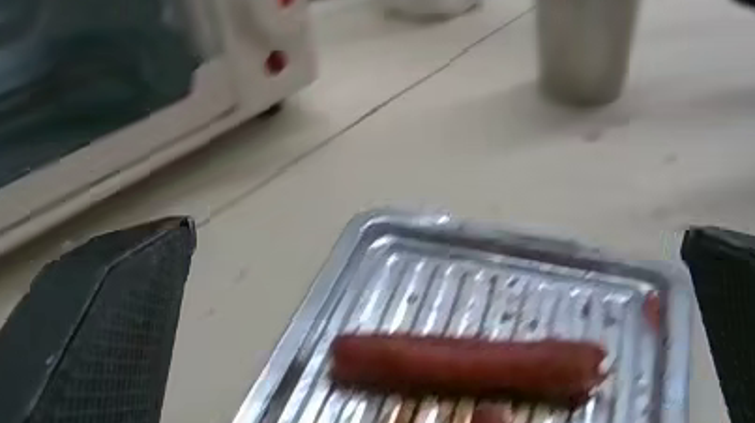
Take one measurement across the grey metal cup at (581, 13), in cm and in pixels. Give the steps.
Actual span: about 5.3 cm
Edges: (536, 17), (637, 9)
Apparent span = sqrt((637 - 536)^2 + (17 - 9)^2) = 101 px
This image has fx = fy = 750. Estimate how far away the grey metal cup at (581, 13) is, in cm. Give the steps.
Depth = focal length * actual span / apparent span = 750 * 5.3 / 101 = 39.4 cm
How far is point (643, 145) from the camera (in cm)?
37.7
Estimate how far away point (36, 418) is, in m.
0.06
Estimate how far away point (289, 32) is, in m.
0.39
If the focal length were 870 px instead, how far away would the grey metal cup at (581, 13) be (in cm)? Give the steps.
Depth = focal length * actual span / apparent span = 870 * 5.3 / 101 = 45.7 cm
